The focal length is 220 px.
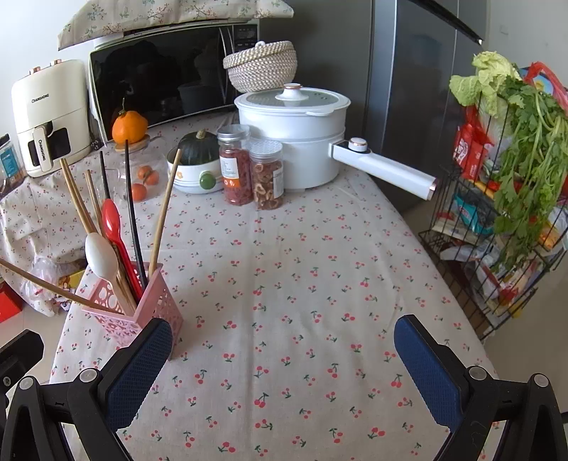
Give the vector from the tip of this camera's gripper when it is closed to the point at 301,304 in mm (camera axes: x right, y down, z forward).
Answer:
(20, 50, 213)

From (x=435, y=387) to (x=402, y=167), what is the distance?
1.367 ft

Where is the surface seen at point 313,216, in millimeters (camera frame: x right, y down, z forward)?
(51, -40, 482)

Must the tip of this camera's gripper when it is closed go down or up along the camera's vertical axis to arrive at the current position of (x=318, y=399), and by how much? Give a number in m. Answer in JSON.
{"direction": "down", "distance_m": 0.136}

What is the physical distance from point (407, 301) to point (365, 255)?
104 millimetres

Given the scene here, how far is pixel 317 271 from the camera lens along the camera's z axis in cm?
38.6

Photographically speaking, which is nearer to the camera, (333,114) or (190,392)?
(190,392)

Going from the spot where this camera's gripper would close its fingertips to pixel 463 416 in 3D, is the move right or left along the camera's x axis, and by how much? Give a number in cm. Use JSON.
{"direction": "right", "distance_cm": 4.6}

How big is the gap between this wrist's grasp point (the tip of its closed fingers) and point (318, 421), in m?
0.18

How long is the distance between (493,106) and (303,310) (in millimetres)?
424

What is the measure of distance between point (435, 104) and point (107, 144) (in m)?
1.02

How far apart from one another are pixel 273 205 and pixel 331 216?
0.11 metres

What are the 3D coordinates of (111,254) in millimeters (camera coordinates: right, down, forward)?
(-185, 16, 236)

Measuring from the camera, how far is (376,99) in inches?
23.33

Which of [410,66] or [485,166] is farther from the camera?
[410,66]

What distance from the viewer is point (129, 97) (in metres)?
0.49

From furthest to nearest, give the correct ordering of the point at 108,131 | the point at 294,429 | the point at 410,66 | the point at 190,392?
the point at 410,66
the point at 108,131
the point at 190,392
the point at 294,429

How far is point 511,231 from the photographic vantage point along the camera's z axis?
0.27m

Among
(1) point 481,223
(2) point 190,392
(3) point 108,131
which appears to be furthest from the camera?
(3) point 108,131

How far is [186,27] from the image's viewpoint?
455 mm

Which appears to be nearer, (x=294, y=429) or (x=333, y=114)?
(x=294, y=429)

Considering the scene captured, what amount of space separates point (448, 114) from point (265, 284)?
3.258ft

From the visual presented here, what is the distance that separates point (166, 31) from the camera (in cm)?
43.4

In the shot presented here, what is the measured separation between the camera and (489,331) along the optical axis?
406mm

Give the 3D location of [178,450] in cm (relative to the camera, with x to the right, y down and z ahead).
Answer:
(-11.1, 21.9, 18.9)

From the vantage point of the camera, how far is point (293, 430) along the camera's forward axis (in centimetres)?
21.5

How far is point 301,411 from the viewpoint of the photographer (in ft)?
0.76
